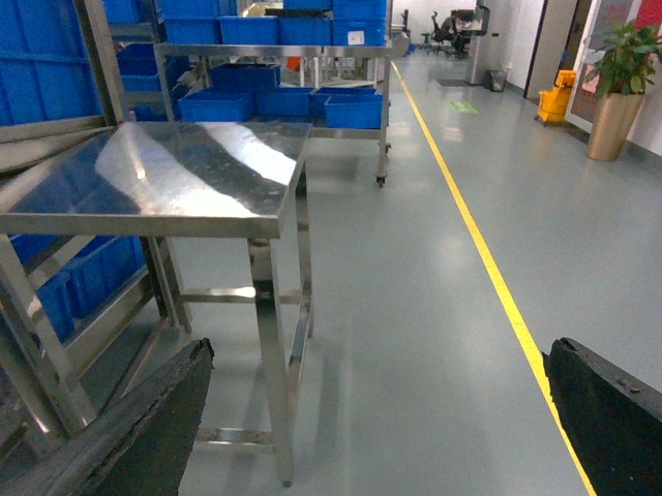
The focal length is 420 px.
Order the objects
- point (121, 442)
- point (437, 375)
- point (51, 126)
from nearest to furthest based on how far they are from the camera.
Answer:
point (121, 442) < point (51, 126) < point (437, 375)

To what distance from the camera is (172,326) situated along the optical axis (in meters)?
1.57

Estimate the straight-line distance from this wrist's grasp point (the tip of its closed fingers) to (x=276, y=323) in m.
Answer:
0.68

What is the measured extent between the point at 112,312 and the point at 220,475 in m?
0.57

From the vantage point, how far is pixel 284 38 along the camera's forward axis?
2609mm

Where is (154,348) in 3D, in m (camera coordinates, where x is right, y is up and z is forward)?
(-0.658, -0.332, 1.493)

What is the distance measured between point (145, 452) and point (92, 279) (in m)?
1.38

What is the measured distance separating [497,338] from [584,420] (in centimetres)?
159.2

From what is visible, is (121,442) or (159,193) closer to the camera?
(121,442)

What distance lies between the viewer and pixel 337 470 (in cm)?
110.3

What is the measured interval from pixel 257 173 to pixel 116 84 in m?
0.62

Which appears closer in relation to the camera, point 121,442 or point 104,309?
point 121,442

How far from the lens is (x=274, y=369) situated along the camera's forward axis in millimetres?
827

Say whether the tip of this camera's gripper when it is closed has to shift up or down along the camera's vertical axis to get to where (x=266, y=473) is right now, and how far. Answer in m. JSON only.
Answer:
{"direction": "down", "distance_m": 0.552}

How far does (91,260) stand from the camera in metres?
1.24

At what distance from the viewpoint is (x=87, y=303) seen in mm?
1236

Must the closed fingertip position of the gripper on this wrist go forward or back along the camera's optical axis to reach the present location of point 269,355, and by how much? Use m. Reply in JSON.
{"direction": "forward", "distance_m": 0.704}

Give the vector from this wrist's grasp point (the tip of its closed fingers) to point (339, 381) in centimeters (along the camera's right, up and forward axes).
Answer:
(-0.1, -39.1, 127.2)

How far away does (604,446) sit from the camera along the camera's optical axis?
0.08 metres

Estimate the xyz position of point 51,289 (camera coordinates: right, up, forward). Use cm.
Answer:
(-75.0, -8.6, 108.4)

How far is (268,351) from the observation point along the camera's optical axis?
80.0 centimetres

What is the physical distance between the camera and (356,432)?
1206 millimetres

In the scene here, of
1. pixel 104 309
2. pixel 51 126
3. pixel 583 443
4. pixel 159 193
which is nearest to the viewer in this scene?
pixel 583 443

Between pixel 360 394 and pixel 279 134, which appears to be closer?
pixel 279 134

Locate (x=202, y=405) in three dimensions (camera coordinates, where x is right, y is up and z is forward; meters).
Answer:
(-0.031, -0.034, 0.095)

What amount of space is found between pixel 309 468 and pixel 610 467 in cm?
116.0

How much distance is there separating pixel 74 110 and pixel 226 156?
51.3cm
